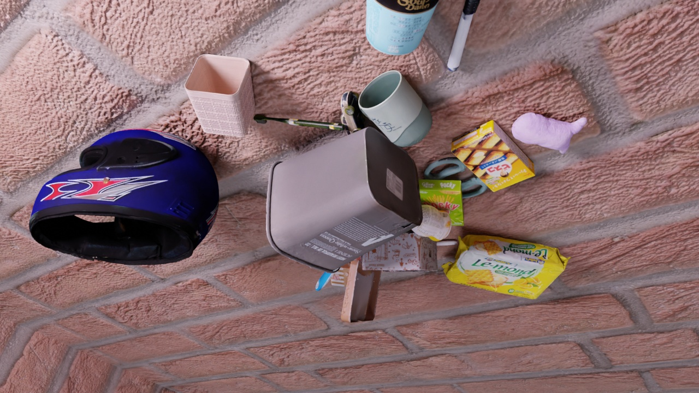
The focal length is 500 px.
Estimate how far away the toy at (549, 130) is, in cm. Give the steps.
Edge pixels: (513, 123), (581, 129)
Actual span: about 11.4 cm
Span in pixels = sqrt((581 - 513)^2 + (129 - 123)^2) = 68 px
Depth = focal length * actual span / span in pixels = 500 * 11.4 / 68 = 83.8 cm
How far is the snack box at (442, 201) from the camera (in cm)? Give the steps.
Edge pixels: (452, 180), (452, 225)
Actual span: about 9.2 cm
Span in pixels = 225 - 180 = 45 px
Depth = focal length * actual span / span in pixels = 500 * 9.2 / 45 = 102.2 cm
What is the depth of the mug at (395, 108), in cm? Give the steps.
Edge pixels: (370, 81), (425, 136)
Actual span: about 12.8 cm
Span in pixels = sqrt((425 - 370)^2 + (136 - 81)^2) = 78 px
Depth = focal length * actual span / span in pixels = 500 * 12.8 / 78 = 82.1 cm
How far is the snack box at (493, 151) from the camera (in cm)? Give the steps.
Edge pixels: (468, 132), (516, 183)
Actual span: about 12.6 cm
Span in pixels = sqrt((516 - 468)^2 + (183 - 132)^2) = 70 px
Depth = focal length * actual span / span in pixels = 500 * 12.6 / 70 = 90.0 cm
